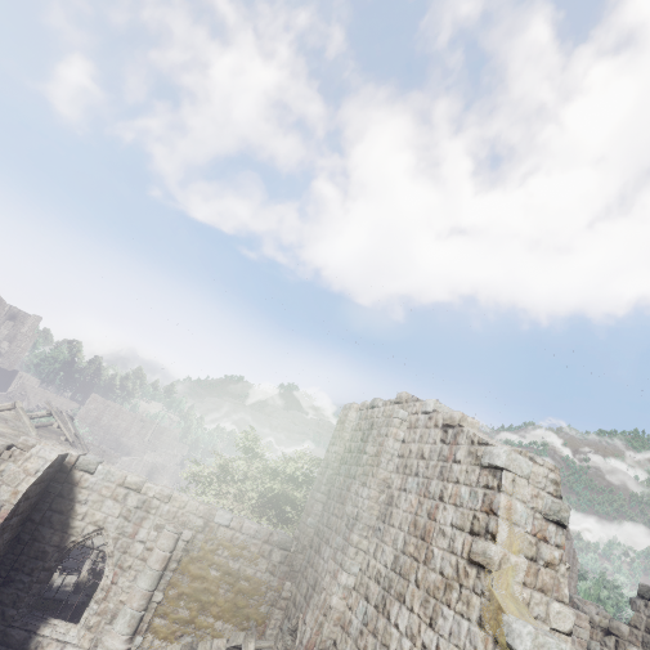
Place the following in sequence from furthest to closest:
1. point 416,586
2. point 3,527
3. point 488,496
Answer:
point 3,527
point 416,586
point 488,496

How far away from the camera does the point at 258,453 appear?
26.9m

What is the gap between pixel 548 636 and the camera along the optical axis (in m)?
5.92

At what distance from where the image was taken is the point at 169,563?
14.4 m

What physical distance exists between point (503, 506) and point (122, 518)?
42.7 feet

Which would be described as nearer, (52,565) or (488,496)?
(488,496)

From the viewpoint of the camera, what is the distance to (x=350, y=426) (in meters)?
17.6

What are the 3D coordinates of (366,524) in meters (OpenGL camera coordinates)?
(1.26, -5.97, -11.76)

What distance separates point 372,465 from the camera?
42.5 feet

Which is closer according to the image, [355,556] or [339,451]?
[355,556]

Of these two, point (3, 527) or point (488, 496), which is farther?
point (3, 527)

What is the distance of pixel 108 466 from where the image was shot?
1507cm

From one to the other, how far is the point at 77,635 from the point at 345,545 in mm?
9441

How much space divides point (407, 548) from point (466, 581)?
7.86ft

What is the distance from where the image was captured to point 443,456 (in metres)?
10.3

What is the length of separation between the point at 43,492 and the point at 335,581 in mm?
9907

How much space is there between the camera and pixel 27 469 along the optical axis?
498 inches

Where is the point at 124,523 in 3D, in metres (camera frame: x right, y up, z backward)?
(-6.96, -7.10, -14.59)

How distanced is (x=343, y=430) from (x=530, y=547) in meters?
10.1

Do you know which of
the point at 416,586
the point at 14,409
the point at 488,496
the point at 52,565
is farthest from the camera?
the point at 14,409

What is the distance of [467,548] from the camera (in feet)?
26.1

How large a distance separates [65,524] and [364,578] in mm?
10329

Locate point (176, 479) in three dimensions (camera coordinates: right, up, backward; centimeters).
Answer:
(-2462, -2679, -7002)
